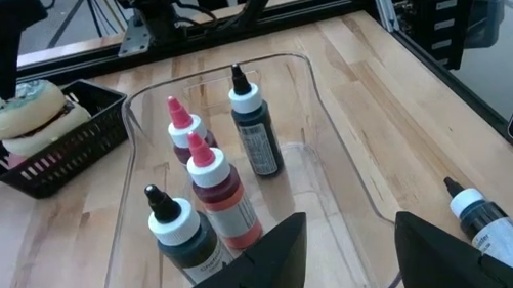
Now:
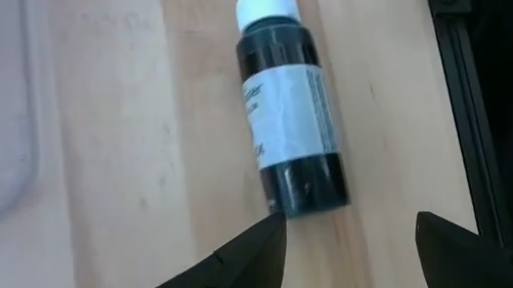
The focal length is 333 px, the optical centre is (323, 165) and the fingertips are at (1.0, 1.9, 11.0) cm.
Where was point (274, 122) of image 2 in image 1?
[504, 249]
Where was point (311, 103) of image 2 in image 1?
out of view
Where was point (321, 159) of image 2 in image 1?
out of view
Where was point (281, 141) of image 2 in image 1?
out of view
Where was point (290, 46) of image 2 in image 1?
[490, 212]
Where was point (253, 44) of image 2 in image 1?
[471, 218]
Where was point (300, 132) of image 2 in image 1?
out of view
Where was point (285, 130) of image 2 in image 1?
out of view
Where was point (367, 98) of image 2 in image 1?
out of view
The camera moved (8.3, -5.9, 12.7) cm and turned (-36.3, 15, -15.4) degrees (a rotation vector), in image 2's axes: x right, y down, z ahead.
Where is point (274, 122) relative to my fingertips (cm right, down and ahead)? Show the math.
Same point in image 1: (504, 249)
Lens distortion: small
Without the rotation = (504, 249) rotated by (36.3, -15, 15.4) degrees = (405, 65)
Parallax in x = 405 − 274 = 131 px
Pixels from centre = 405 − 323 = 82 px
Depth = (focal length × move right − pixels from centre × move ahead) / parallax = (333 × 8.3 − 82 × 12.7) / 131 = (2763.9 − 1041.4) / 131 = 1722.5 / 131 = 13.1 cm
Right of the camera = (x − centre x) × depth / focal length = (274 − 323) × 13.1 / 333 = -1.9 cm
Down from the camera = (y − centre y) × depth / focal length = (122 − 165) × 13.1 / 333 = -1.7 cm
Offset = (right, down, depth) − fingertips = (-1.9, -1.7, 13.1) − (1.0, 1.9, 11.0) = (-2.9, -3.6, 2.1) cm
If I closed now, would that point be between the fingertips? no
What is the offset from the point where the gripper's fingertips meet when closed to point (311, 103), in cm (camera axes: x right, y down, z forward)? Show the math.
Same point in image 1: out of view, so can't triangulate
Depth by eye ≈ 13.1 cm
Right of the camera = (x − centre x) × depth / focal length = (311 − 323) × 13.1 / 333 = -0.5 cm
Down from the camera = (y − centre y) × depth / focal length = (103 − 165) × 13.1 / 333 = -2.4 cm
Offset = (right, down, depth) − fingertips = (-0.5, -2.4, 13.1) − (1.0, 1.9, 11.0) = (-1.5, -4.3, 2.1) cm
If I closed now, would that point be between the fingertips? no
